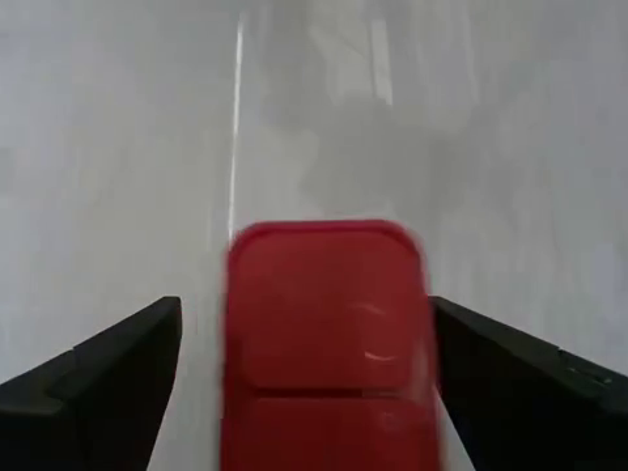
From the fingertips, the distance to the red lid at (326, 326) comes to 2.3cm.
